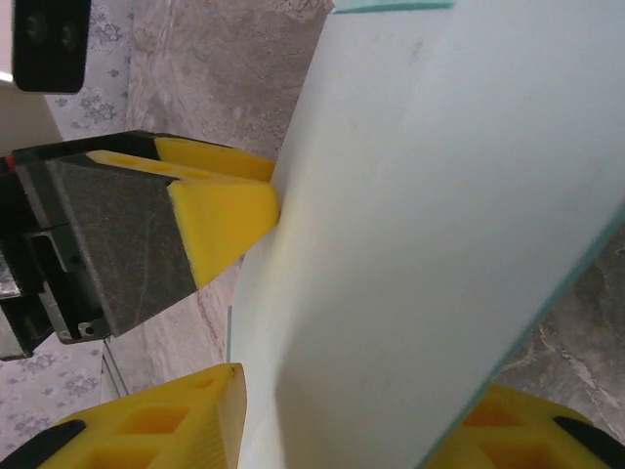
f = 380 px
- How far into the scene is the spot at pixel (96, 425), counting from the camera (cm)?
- 6.4 centimetres.
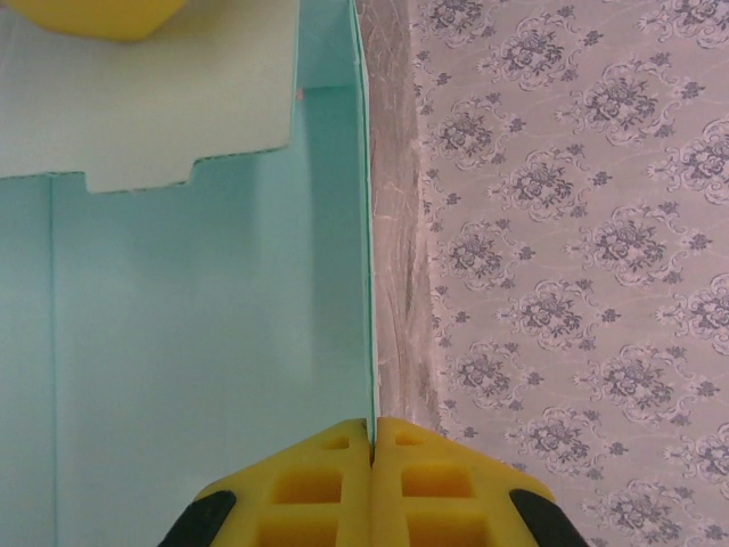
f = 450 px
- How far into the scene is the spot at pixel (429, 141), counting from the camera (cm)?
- 43.8 centimetres.
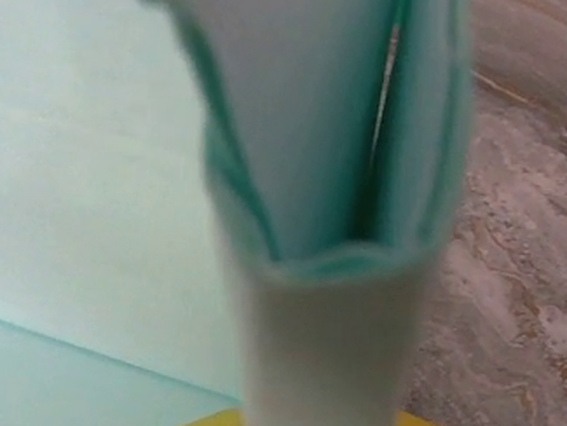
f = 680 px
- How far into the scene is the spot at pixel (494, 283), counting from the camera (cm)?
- 24.0 centimetres.
